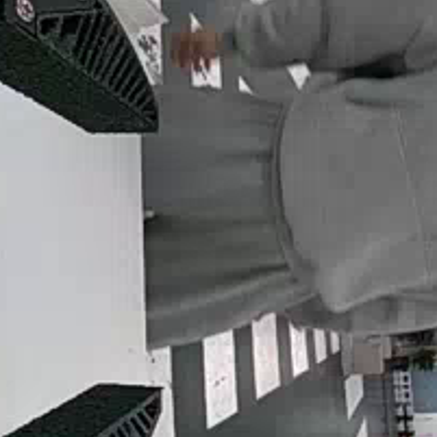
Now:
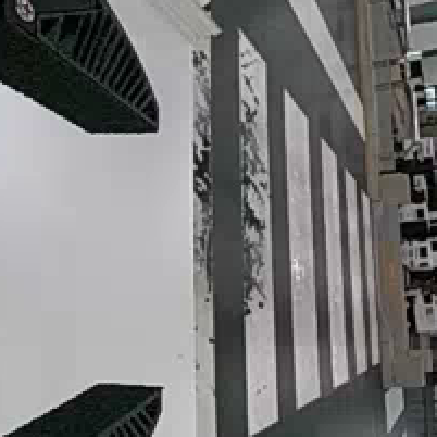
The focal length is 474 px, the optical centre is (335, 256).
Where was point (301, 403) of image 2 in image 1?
[260, 393]
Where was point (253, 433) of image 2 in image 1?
[211, 425]
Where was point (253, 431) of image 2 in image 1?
[211, 423]
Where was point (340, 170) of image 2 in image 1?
hidden
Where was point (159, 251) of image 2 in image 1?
[107, 246]
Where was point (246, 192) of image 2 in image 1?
hidden
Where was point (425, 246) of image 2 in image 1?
hidden
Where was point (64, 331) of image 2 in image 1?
[6, 330]
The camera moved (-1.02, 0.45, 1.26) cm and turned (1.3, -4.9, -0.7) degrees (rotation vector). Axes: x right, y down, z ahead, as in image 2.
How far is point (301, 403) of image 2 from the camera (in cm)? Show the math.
Same point in image 1: (260, 393)
Lens distortion: small
With the camera's turn undone = (260, 393) rotated by (-1.3, 4.9, 0.7) degrees = (299, 403)
Shift in x = 299 - 301 = -2 px, too small to triangulate
Estimated depth: about 317.7 cm
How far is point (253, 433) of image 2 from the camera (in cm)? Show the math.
Same point in image 1: (211, 425)
Lens distortion: small
With the camera's turn undone = (211, 425) rotated by (-1.3, 4.9, 0.7) degrees = (251, 433)
Shift in x = 251 - 253 = -2 px, too small to triangulate
Estimated depth: about 242.5 cm
